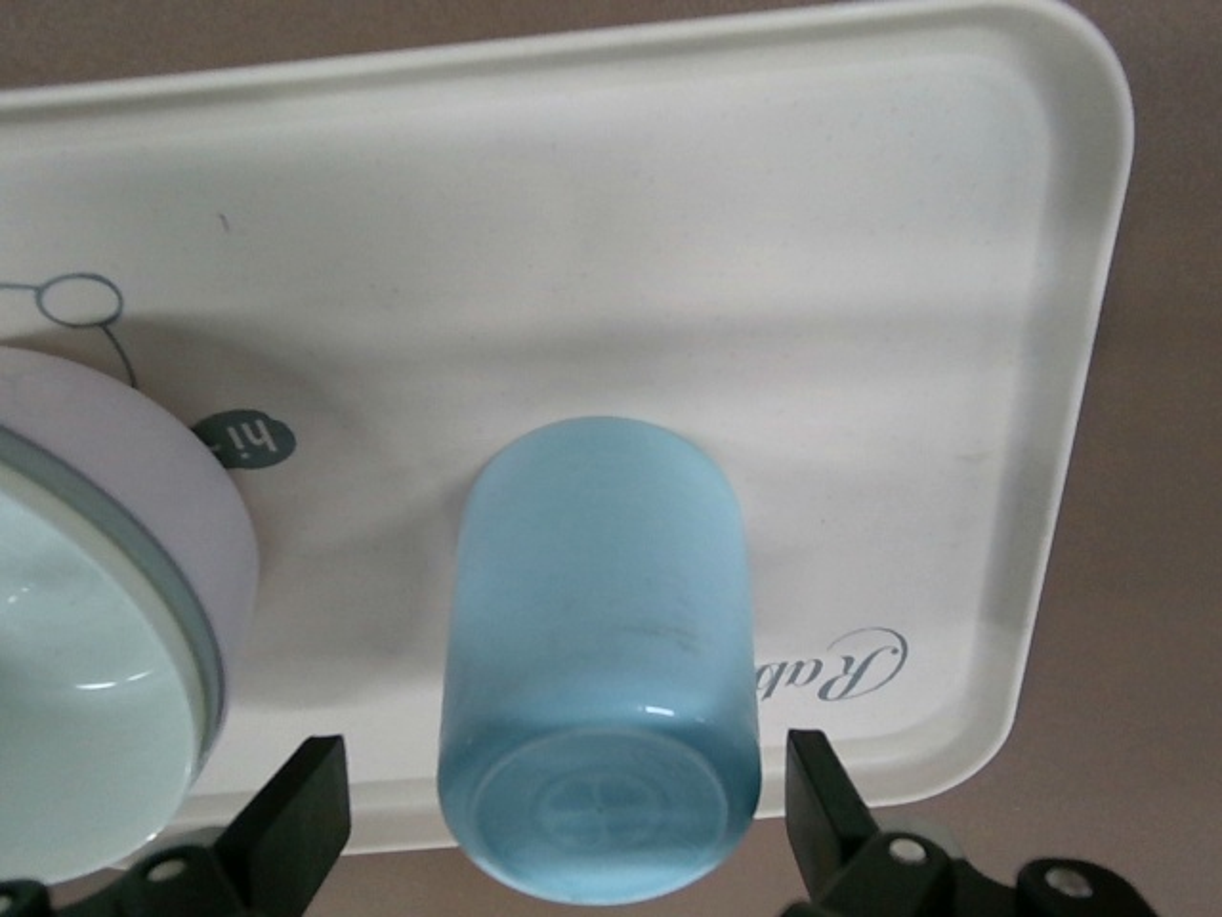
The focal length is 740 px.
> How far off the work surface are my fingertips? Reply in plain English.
The drop is 1.9 inches.
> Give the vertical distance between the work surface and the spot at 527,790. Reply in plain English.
It's 3.3 inches up.
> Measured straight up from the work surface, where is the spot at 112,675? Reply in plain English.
Its height is 0.7 inches.
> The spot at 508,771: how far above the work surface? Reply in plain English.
It's 3.3 inches up.
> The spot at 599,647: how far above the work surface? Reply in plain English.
Its height is 2.9 inches.
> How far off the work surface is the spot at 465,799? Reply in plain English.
Its height is 3.3 inches.
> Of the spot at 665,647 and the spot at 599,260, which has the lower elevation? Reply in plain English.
The spot at 599,260 is lower.
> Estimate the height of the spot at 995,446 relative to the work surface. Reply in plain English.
It's 0.0 inches up.
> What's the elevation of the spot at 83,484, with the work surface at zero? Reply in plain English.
Its height is 1.9 inches.
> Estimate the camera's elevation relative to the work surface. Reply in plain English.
The camera is at 6.5 inches.
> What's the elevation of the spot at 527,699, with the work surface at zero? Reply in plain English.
It's 3.1 inches up.
